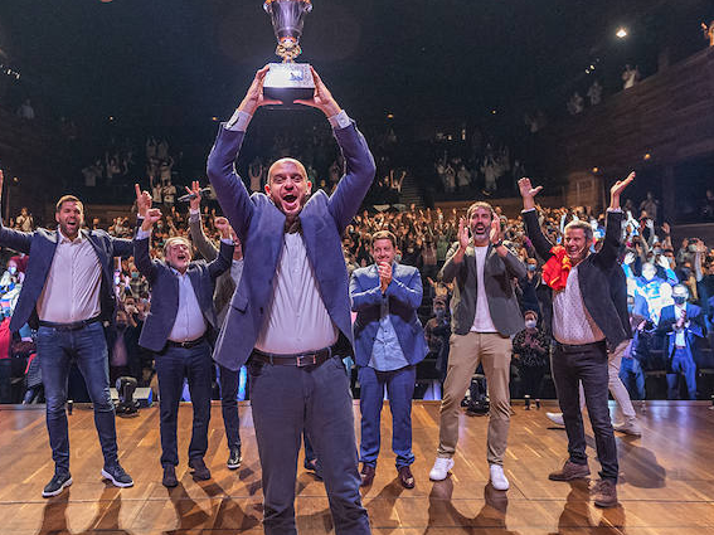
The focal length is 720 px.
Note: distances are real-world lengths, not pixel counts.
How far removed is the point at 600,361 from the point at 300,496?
176cm

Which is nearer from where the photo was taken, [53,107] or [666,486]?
[666,486]

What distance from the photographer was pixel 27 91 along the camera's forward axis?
1457cm

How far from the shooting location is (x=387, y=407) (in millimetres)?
6695

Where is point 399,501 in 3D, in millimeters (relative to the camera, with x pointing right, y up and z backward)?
(203, -1225, -3939)

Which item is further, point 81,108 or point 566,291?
point 81,108

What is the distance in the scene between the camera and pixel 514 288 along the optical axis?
4189 mm

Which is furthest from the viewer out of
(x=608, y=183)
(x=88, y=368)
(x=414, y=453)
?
(x=608, y=183)

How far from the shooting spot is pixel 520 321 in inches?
163

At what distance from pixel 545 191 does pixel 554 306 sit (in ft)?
39.9

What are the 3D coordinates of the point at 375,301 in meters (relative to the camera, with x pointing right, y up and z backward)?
(0.09, -0.19, -4.27)

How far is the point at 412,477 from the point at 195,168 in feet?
45.8

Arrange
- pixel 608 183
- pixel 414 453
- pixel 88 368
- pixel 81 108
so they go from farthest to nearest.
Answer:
pixel 81 108, pixel 608 183, pixel 414 453, pixel 88 368

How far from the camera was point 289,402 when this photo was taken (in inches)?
90.8

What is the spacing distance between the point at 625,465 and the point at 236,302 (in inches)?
131

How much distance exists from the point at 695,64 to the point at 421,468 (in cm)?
873

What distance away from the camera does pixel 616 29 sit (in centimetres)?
1302

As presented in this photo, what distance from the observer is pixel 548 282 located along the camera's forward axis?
14.5ft

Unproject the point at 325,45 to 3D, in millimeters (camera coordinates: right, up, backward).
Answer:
(-718, 4688, -14808)

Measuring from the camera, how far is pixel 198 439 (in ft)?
14.1

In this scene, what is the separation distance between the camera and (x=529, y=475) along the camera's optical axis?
14.6 ft

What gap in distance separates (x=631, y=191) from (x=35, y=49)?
12.0m

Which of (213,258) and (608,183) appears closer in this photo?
(213,258)
